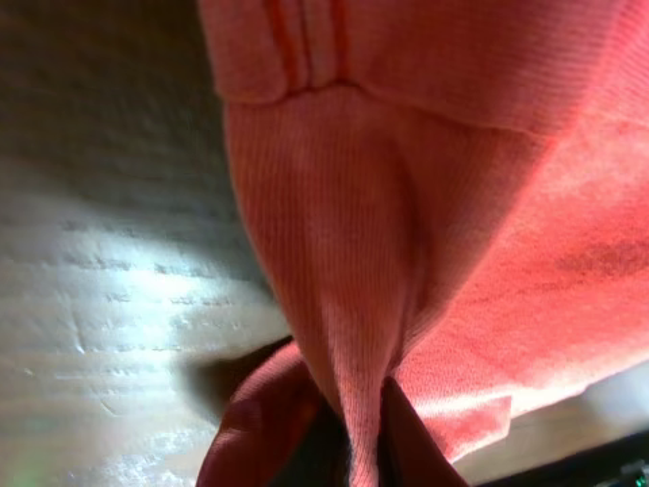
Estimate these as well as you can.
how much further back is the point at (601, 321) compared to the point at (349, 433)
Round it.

6 cm.

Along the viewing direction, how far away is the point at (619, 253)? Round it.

11 cm.

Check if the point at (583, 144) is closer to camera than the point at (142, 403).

Yes.

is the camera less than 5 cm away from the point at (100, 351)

No.

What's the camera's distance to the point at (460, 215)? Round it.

8 cm.

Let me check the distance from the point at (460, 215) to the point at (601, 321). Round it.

10 cm.

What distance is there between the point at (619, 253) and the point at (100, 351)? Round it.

12 cm.

